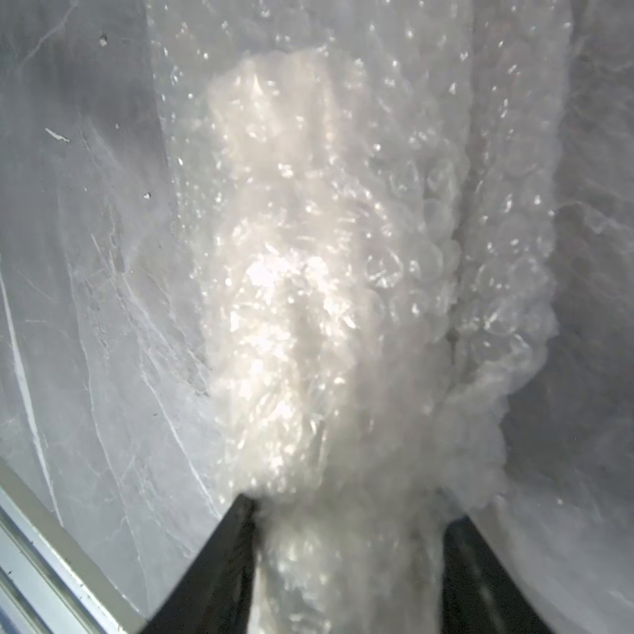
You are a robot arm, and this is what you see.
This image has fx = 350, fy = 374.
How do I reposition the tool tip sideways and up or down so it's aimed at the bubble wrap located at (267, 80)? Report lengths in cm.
left 1.5 centimetres, then up 9.5 centimetres
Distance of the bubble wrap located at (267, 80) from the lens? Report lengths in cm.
7.7 centimetres
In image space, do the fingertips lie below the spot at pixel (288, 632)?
no
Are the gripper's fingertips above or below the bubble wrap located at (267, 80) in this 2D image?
below
